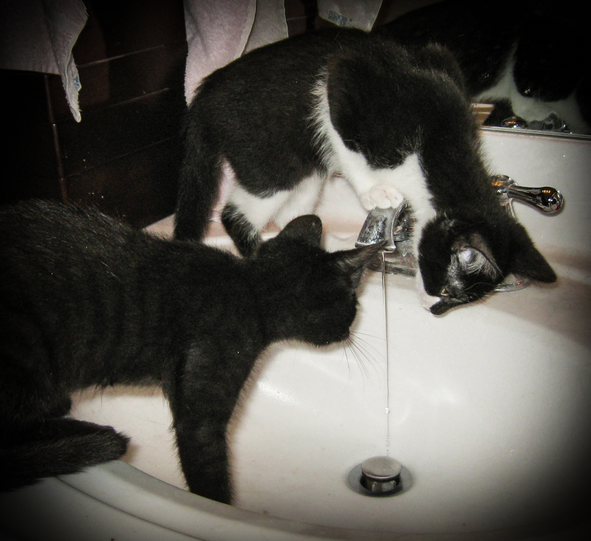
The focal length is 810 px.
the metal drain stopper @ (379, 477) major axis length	6.3 centimeters
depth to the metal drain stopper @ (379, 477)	78.4 centimeters
